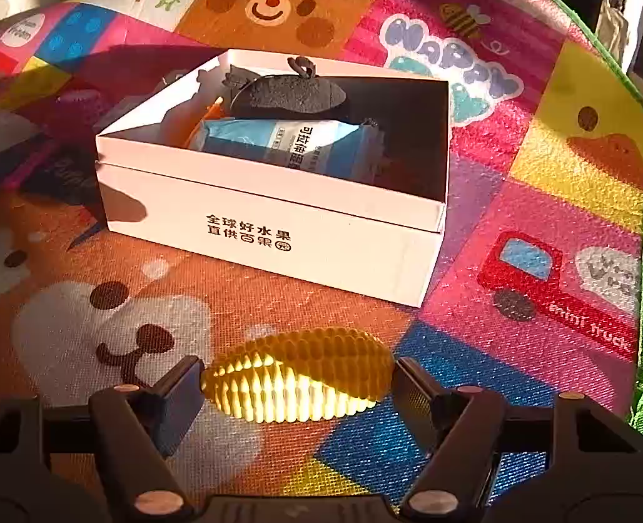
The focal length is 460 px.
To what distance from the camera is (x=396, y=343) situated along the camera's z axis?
0.766 ft

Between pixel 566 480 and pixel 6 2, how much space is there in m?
1.672

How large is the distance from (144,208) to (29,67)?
429mm

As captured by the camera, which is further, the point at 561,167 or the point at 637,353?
the point at 561,167

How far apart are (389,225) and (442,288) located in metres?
0.067

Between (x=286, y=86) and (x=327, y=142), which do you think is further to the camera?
(x=286, y=86)

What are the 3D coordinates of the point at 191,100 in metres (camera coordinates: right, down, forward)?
(-0.099, -0.124, 0.333)

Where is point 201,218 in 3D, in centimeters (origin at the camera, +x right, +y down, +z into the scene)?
(-6.6, -2.3, 24.9)

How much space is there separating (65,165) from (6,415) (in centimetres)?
32.8

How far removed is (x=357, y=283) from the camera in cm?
25.0

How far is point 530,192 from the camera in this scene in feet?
1.179

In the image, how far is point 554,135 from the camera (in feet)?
1.273

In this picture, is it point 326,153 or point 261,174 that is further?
point 326,153

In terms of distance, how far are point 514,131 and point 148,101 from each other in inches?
12.37

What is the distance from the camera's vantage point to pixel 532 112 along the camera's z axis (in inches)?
15.67

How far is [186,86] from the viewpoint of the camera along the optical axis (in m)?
0.320

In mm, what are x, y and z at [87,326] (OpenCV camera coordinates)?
(-121, 34, 220)

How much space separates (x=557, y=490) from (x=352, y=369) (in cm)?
8.4

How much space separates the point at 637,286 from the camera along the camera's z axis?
0.283 meters

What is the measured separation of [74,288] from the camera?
0.783 feet

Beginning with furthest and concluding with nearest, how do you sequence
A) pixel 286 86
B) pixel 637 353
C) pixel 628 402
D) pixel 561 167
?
1. pixel 561 167
2. pixel 286 86
3. pixel 637 353
4. pixel 628 402

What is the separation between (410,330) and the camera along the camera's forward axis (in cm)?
24.0

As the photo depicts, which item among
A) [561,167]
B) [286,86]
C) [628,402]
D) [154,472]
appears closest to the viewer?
[154,472]
